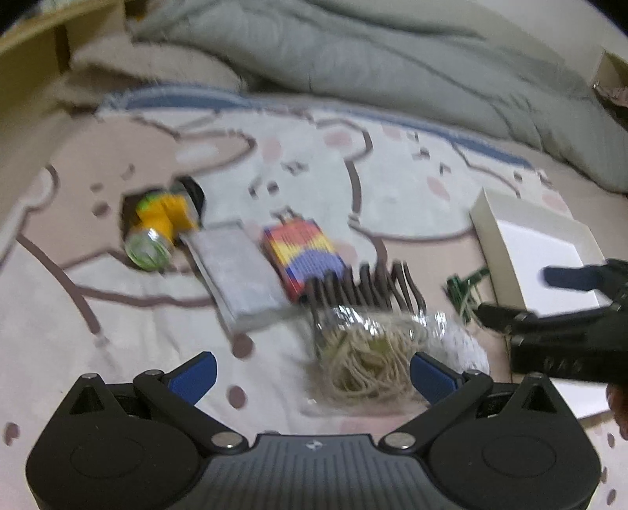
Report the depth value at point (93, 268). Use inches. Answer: 9.8in.
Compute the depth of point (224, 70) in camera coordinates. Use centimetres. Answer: 47.6cm.
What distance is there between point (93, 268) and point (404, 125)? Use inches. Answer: 21.5in.
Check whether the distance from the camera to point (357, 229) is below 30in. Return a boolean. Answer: True
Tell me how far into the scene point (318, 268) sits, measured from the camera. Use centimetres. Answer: 27.2cm.
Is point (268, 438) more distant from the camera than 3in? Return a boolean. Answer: False
